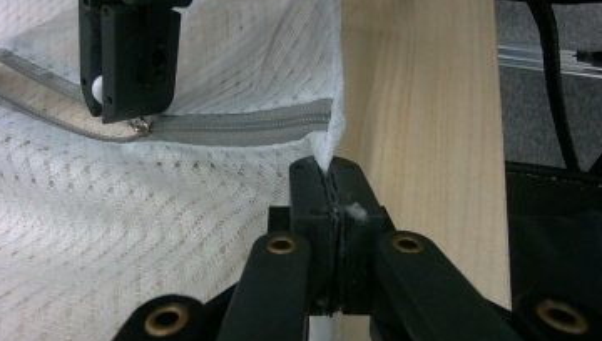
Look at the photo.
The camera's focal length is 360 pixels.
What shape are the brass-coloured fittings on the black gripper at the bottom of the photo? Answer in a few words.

Round, like rings

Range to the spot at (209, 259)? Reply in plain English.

It's roughly 101 mm from the lens.

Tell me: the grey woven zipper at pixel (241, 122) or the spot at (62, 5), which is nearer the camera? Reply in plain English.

The grey woven zipper at pixel (241, 122) is closest.

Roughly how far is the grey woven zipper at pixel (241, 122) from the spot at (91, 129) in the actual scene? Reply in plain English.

Roughly 65 mm in a straight line.

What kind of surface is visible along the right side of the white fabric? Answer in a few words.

Light wooden tabletop

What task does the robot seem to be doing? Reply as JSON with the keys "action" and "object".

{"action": "opening or closing the zipper", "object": "white mesh bag"}

